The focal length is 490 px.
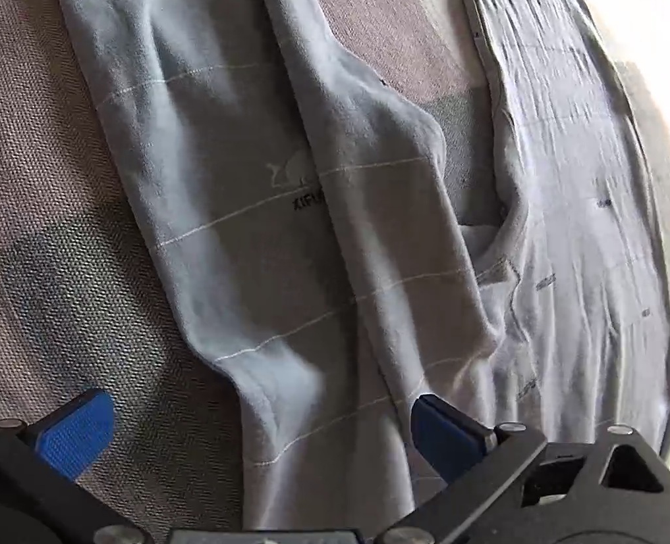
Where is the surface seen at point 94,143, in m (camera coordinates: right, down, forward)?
(-0.079, -0.044, 0.146)

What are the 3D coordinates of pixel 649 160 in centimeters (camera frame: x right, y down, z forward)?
(26.7, -9.3, 34.2)

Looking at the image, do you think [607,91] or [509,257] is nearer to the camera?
[509,257]

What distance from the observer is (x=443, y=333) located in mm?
199

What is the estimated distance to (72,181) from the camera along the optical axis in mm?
142

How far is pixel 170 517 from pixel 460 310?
5.40 inches

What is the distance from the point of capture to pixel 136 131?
15.1 centimetres

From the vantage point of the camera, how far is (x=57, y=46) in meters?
0.142

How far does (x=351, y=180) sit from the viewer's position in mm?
185

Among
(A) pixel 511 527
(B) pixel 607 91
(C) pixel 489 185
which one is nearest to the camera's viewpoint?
(A) pixel 511 527

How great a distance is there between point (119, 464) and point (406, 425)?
10.5 centimetres

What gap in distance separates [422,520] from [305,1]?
20.1cm

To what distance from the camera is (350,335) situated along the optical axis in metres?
0.183

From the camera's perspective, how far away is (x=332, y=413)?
0.176 meters

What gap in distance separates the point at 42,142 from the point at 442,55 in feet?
0.638

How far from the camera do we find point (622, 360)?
273 millimetres

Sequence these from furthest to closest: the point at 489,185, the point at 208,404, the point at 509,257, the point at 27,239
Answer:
the point at 489,185, the point at 509,257, the point at 208,404, the point at 27,239

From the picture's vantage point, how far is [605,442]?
83 millimetres

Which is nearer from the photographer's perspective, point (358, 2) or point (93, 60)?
point (93, 60)

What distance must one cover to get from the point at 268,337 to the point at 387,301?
0.048 meters

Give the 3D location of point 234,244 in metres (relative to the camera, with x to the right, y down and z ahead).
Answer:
(-0.034, -0.010, 0.165)

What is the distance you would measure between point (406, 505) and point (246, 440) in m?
0.071

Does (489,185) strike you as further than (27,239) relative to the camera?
Yes
